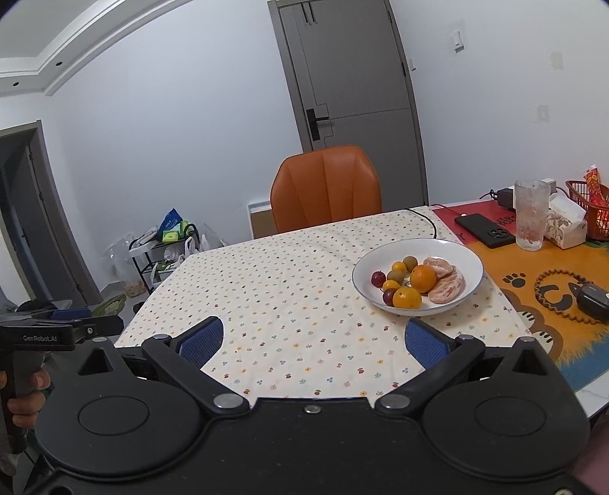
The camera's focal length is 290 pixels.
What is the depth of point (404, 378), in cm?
28.0
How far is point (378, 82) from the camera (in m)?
1.730
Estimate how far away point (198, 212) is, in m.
2.158
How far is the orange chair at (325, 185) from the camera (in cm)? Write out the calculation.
Actual size ≈ 45.8 cm
Edge pixels: (269, 197), (377, 176)
Apparent size = √((377 − 269)² + (197 − 176)²) = 110 px
Distance from the camera = focal length × actual size ÷ apparent size = 290 × 45.8 ÷ 110 = 120.7 cm
